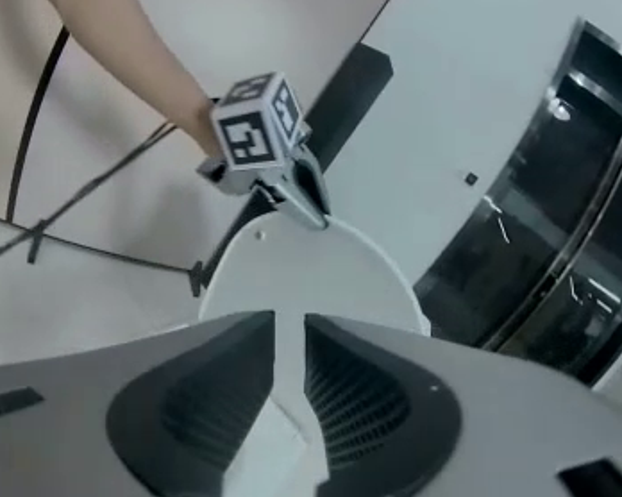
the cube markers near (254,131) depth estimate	23.0 centimeters
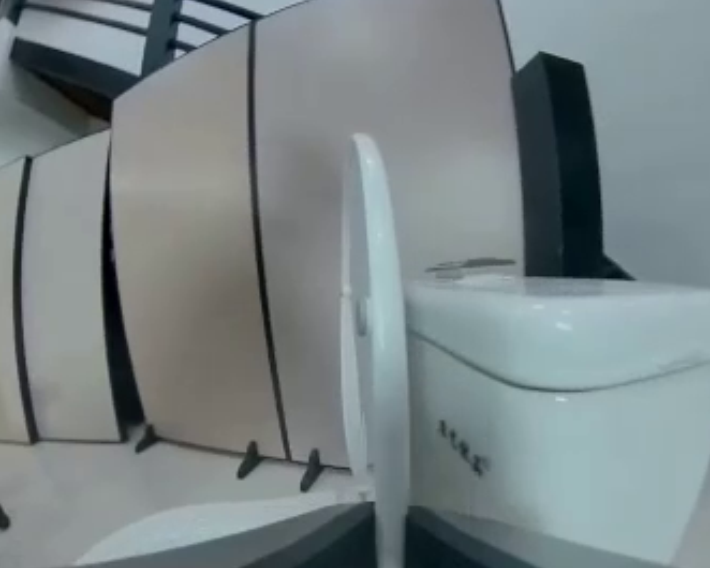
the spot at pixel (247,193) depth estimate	117.2 centimeters
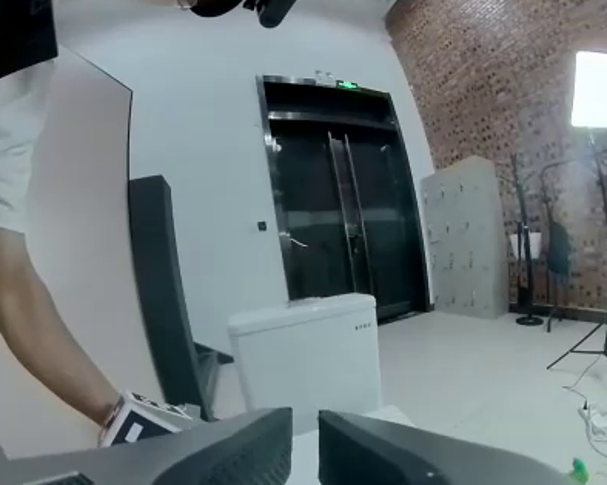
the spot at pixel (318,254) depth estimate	267.3 centimeters
